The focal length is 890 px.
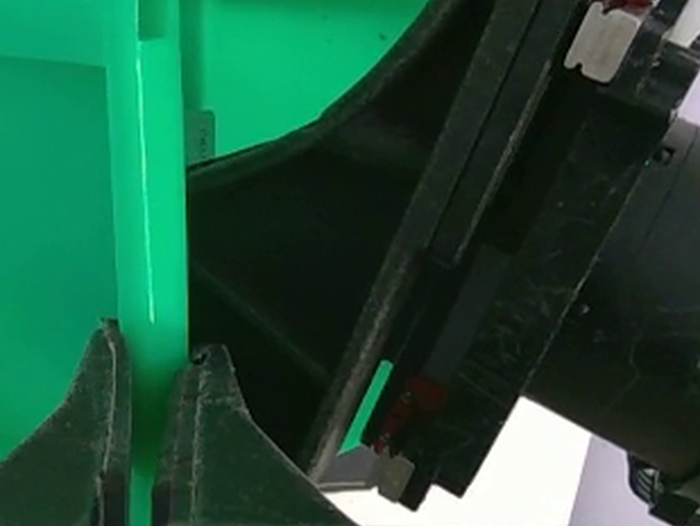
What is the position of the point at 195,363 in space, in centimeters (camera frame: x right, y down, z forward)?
(-2.2, 1.5, 12.7)

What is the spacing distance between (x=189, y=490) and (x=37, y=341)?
8.3cm

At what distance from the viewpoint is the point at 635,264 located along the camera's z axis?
0.145 m

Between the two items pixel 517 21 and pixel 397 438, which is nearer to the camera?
pixel 517 21

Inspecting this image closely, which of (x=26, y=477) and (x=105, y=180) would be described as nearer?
(x=26, y=477)

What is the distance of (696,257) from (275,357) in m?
0.070

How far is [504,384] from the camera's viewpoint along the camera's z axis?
14.4 centimetres

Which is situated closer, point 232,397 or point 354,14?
point 232,397

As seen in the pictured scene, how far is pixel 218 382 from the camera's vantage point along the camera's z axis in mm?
119

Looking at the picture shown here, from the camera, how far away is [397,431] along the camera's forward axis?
159mm

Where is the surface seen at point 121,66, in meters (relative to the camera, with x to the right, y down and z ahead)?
(-0.031, -0.027, 0.118)

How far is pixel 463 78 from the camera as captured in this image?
13.8 centimetres

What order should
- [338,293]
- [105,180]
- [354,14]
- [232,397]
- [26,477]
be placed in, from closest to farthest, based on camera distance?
1. [26,477]
2. [232,397]
3. [105,180]
4. [338,293]
5. [354,14]

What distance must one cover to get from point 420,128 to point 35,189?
64mm

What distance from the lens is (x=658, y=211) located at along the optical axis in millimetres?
145

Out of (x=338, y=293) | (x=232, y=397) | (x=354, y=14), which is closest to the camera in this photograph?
(x=232, y=397)

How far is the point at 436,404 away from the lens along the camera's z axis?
0.505 feet

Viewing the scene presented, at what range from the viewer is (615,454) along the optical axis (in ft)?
2.629

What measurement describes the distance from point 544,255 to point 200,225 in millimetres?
64

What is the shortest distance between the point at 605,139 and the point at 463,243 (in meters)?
0.025

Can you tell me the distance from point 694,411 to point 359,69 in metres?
0.120

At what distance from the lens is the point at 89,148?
134mm

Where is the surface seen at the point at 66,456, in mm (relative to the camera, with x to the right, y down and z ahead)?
(-30, 20, 90)
